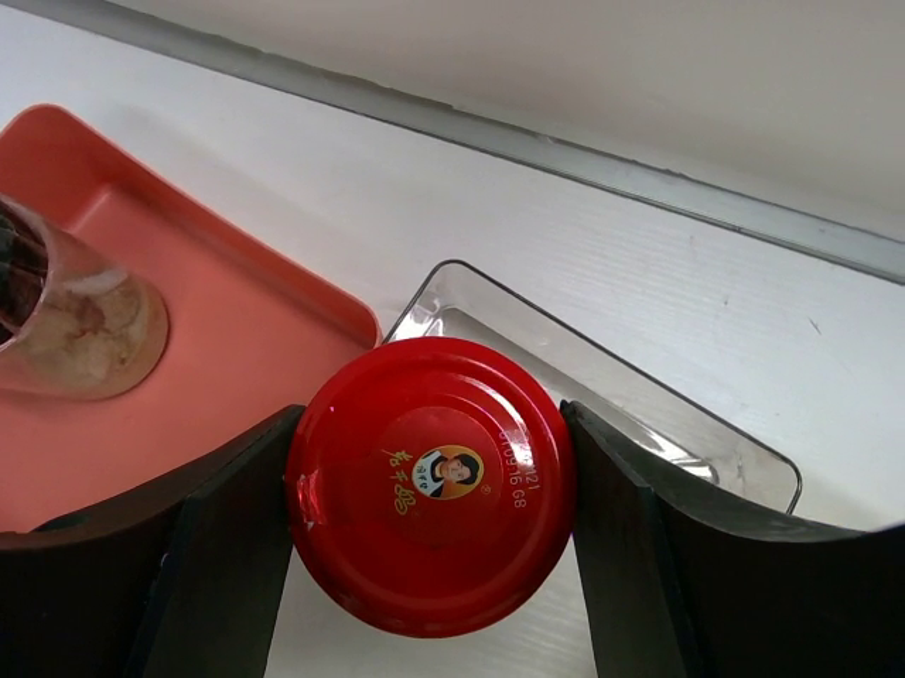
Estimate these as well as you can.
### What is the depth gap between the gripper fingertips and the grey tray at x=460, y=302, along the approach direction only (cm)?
Counting only the direction the gripper points, the grey tray at x=460, y=302 is ahead of the jaw tips by 11.2 cm.

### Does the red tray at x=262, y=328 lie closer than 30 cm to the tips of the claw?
yes

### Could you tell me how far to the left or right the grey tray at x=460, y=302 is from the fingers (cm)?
Taken left-right from the claw, the grey tray at x=460, y=302 is located 0.8 cm to the right.

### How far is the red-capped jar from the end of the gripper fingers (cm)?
The red-capped jar sits 3.0 cm from the gripper's fingertips.

